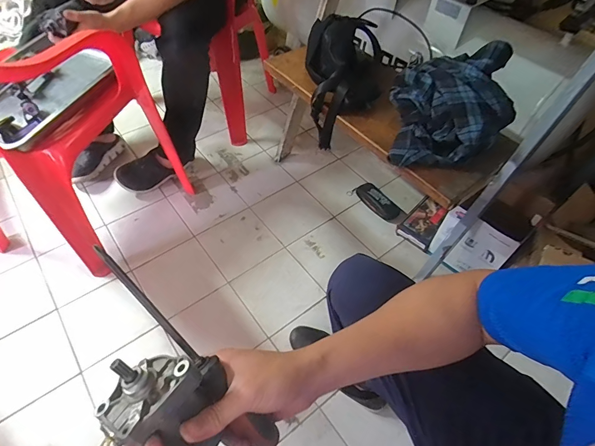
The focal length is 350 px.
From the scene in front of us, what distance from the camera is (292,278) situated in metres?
0.992

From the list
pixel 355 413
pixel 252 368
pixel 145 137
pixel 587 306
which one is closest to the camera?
pixel 587 306

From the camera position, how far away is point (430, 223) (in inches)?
41.49

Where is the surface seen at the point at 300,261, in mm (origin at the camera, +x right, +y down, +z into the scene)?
(9, 112, 1031)

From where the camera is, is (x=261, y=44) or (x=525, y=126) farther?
(x=261, y=44)

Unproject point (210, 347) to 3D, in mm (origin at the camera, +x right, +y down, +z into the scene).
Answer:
(-212, 304, 864)

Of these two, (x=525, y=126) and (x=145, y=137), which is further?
(x=145, y=137)

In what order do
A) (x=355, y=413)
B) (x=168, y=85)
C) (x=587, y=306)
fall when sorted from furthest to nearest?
(x=168, y=85), (x=355, y=413), (x=587, y=306)

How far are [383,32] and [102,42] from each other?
817mm

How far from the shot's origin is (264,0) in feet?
4.841

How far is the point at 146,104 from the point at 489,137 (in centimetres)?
79.6

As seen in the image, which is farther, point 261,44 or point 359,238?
point 261,44

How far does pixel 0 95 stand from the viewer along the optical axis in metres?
0.817

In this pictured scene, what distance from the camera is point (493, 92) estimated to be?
691mm

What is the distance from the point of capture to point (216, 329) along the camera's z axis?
0.901m

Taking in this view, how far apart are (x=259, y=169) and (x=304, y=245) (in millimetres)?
358

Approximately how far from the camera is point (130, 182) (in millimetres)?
1135

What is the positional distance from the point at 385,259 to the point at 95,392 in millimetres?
798

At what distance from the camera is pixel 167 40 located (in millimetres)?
901

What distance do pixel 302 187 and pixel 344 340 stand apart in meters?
0.883

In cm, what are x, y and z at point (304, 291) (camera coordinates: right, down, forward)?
(1.9, 18.6, 96.4)

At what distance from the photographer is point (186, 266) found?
1019mm

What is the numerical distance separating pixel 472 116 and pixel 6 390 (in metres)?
1.163
